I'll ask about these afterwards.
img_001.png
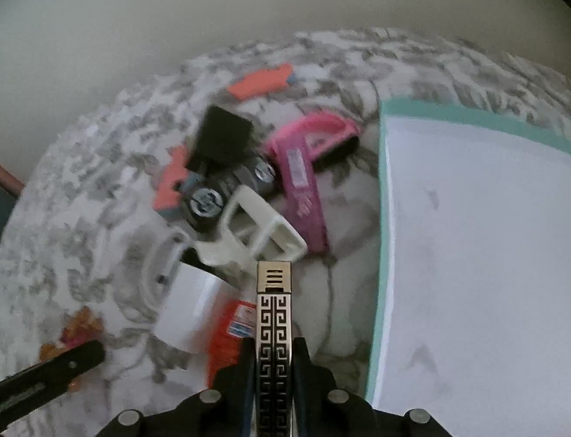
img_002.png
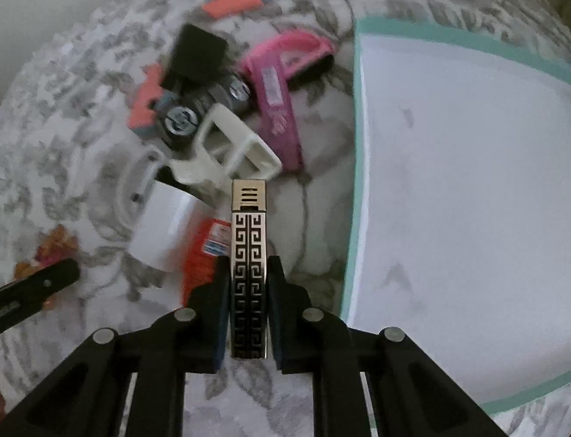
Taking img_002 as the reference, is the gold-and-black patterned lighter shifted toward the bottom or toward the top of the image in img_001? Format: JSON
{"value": "toward the bottom"}
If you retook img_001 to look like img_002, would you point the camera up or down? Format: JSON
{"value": "down"}
